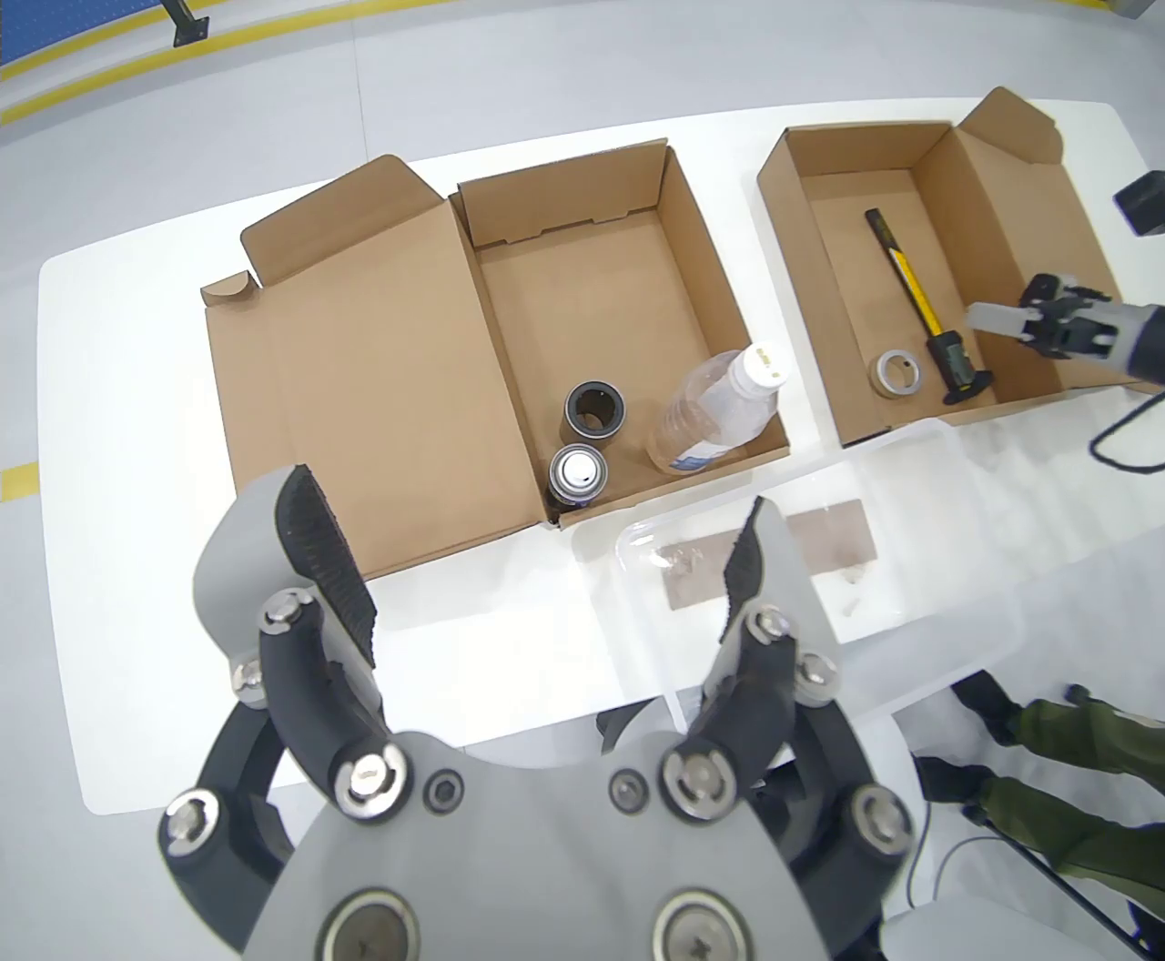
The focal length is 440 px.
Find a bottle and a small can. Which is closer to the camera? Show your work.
Bottle: at (725, 401), depth ≈ 27.7 cm
Small can: at (576, 481), depth ≈ 31.9 cm
Depths: 27.7 < 31.9
Closer: bottle
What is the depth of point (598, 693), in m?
0.40
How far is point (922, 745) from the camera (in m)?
1.08
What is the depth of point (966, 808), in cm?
103.4
